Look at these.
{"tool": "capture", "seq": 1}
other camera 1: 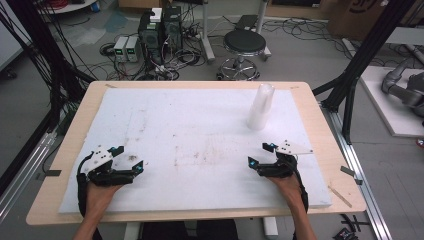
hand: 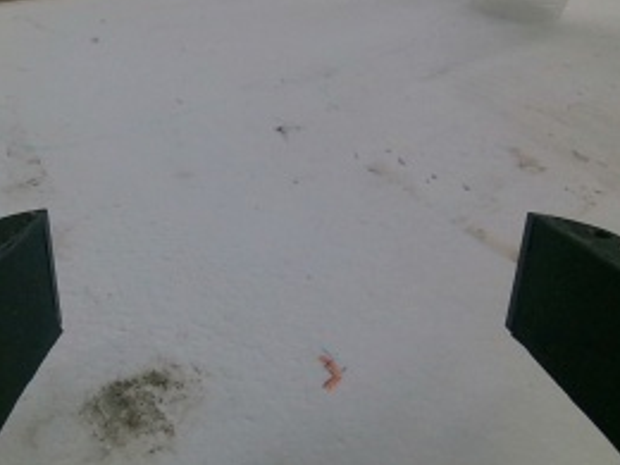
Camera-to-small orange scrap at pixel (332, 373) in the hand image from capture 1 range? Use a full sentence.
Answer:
The camera sees the small orange scrap at pixel (332, 373) in the hand image from capture 1 at a depth of 151 millimeters.
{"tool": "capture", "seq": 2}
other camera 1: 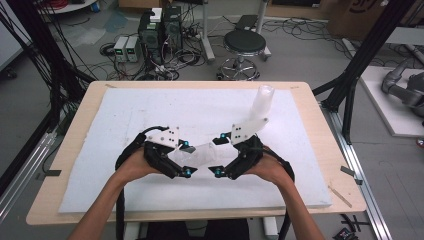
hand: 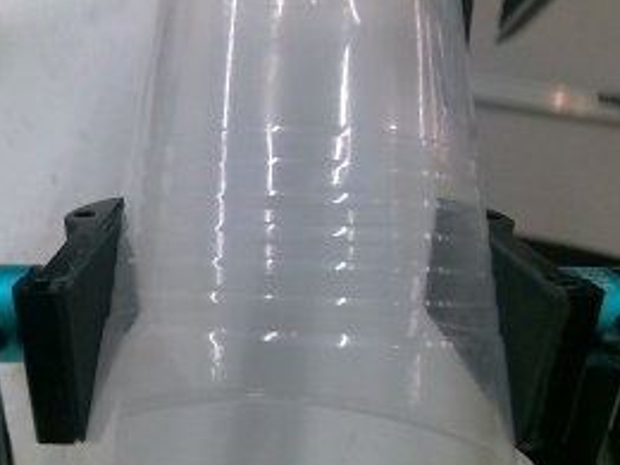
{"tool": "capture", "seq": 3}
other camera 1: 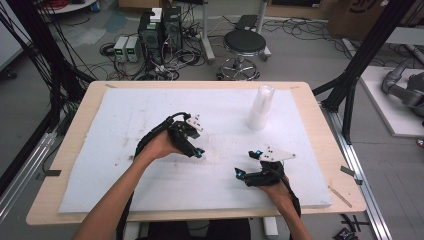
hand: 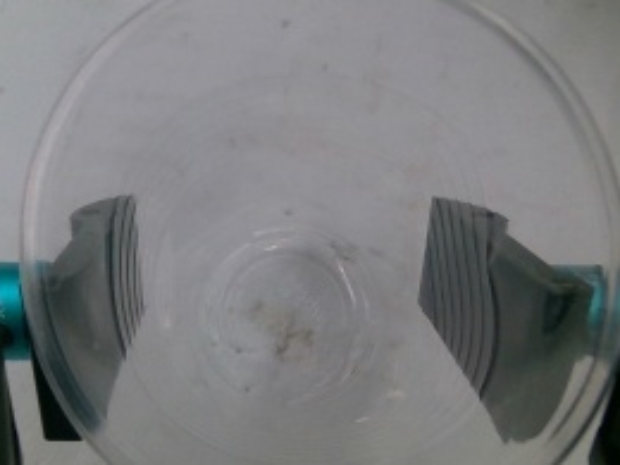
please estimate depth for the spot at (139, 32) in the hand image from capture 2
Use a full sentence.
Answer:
The camera sees the spot at (139, 32) in the hand image from capture 2 at a depth of 330 millimeters.
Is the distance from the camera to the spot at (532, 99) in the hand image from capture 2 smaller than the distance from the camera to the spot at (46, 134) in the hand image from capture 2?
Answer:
Nope.
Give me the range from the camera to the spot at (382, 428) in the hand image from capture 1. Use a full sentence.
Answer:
Looking through the camera, the spot at (382, 428) in the hand image from capture 1 is about 140 millimeters away.
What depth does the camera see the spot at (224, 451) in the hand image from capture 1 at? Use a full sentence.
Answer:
The spot at (224, 451) in the hand image from capture 1 is at a depth of 127 millimeters.
